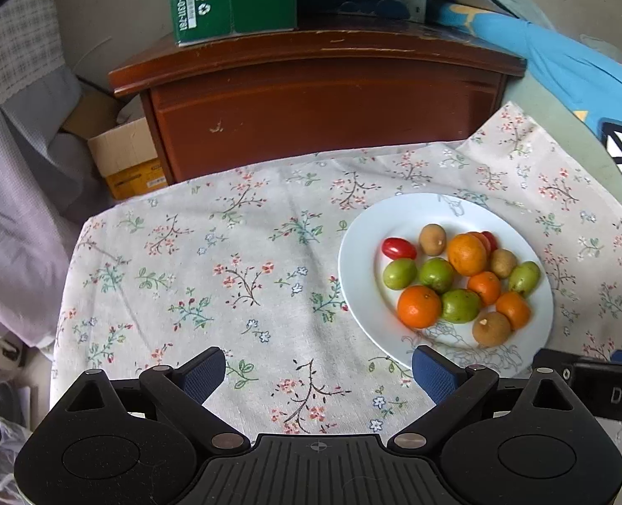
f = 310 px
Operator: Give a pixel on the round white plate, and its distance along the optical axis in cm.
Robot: (361, 279), 24.5cm
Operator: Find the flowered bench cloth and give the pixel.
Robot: (236, 279)
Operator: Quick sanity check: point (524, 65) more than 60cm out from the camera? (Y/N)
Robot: N
